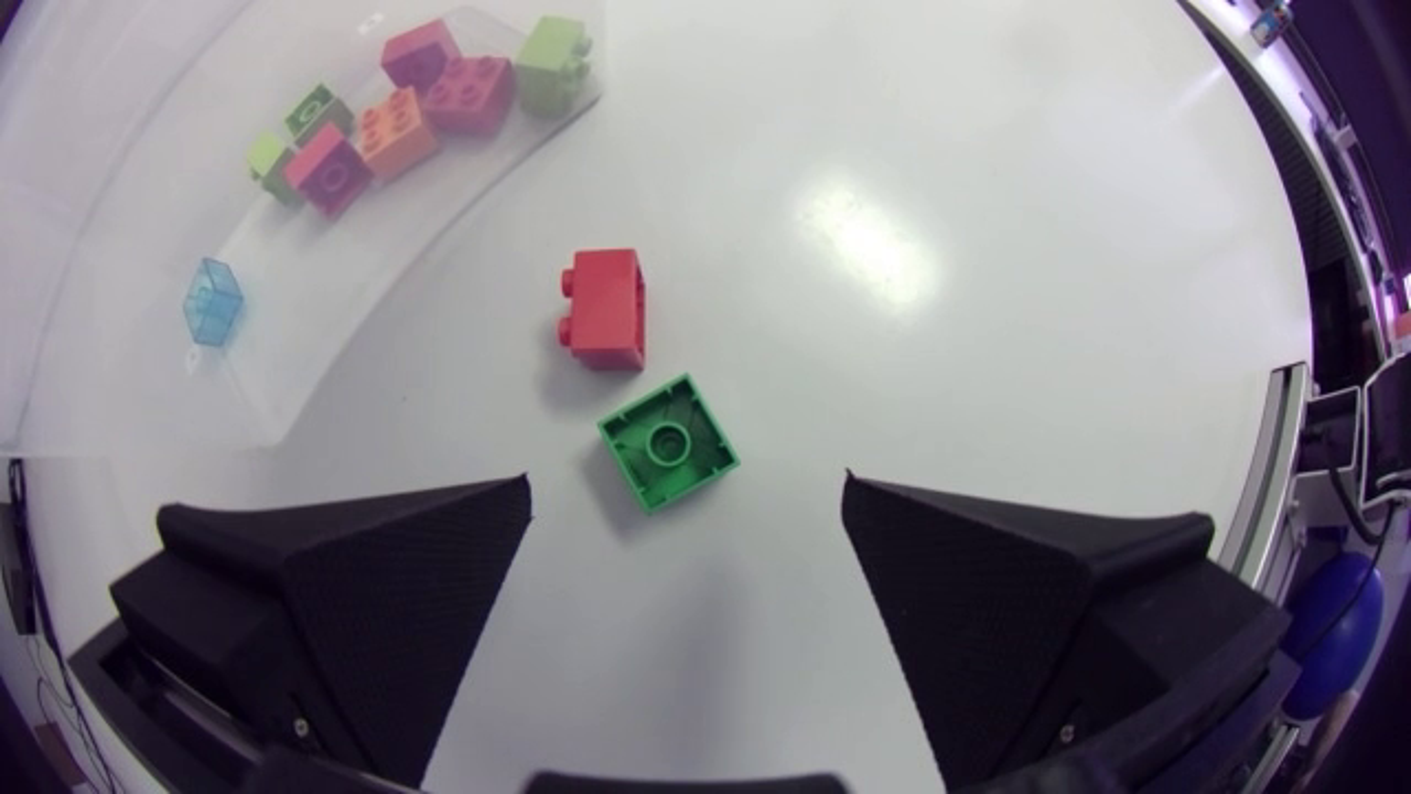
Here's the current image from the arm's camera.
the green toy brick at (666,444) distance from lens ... 15.3 cm
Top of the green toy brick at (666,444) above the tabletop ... 2.2 cm
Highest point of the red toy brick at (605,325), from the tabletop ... 3.1 cm
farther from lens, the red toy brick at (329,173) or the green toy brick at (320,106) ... the red toy brick
